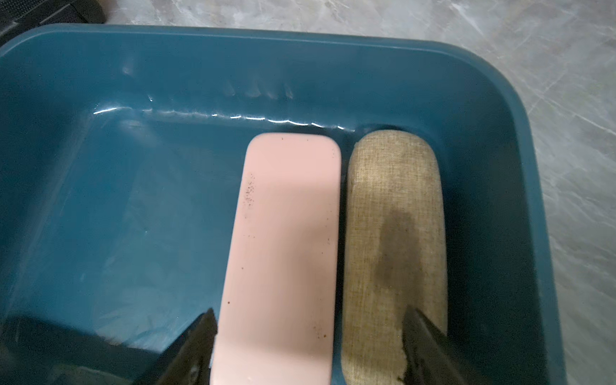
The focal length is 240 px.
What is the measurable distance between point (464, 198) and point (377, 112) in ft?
0.273

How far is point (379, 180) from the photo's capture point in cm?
15.8

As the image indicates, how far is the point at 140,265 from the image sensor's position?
0.186m

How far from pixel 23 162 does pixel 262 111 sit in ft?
0.626

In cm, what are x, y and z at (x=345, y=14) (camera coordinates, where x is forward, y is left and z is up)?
(25.0, -3.9, 17.3)

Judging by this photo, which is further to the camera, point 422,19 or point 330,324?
point 422,19

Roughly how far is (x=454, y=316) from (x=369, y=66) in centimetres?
15.9

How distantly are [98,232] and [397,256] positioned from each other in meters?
0.231

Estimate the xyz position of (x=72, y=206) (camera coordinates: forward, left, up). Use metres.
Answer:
(0.201, 0.202, -0.011)

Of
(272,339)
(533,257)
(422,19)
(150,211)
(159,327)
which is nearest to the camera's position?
(533,257)

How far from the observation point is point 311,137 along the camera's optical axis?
6.78 inches

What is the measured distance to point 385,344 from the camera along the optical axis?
13.4cm

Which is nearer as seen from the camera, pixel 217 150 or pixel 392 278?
pixel 392 278

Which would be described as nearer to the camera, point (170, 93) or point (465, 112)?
point (465, 112)

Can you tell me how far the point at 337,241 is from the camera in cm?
15.3

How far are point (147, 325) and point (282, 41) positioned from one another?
0.686ft

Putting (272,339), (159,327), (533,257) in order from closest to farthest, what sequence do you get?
(533,257) < (272,339) < (159,327)

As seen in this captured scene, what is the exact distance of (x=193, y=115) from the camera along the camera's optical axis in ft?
0.697

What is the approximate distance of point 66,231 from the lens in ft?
0.642

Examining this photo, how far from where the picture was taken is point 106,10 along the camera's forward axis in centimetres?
27.6

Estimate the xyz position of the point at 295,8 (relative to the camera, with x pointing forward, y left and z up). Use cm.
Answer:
(25.7, 1.3, 18.5)

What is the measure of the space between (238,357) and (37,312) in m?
0.174

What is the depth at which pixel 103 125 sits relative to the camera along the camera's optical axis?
217mm
